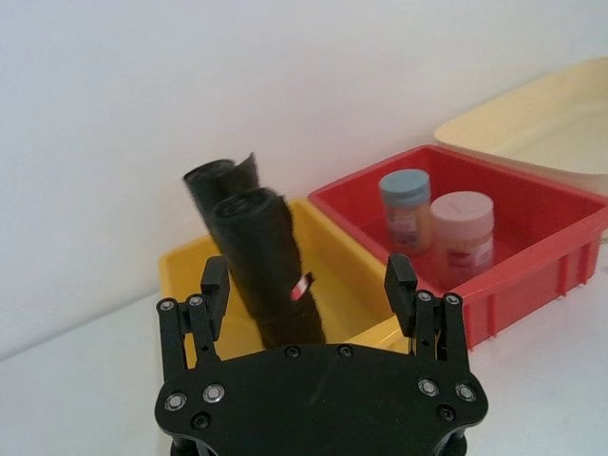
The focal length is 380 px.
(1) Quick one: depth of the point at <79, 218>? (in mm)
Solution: It's roughly 421 mm from the lens.
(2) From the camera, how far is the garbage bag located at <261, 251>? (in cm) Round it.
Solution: The camera is 23 cm from the garbage bag located at <261, 251>.
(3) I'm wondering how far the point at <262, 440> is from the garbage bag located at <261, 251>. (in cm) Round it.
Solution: About 15 cm, straight-line.
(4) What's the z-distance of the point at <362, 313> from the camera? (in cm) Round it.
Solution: 35 cm, roughly.
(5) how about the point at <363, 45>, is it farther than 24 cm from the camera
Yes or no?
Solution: Yes.
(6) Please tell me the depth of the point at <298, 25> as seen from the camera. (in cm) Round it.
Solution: The point at <298, 25> sits about 43 cm away.
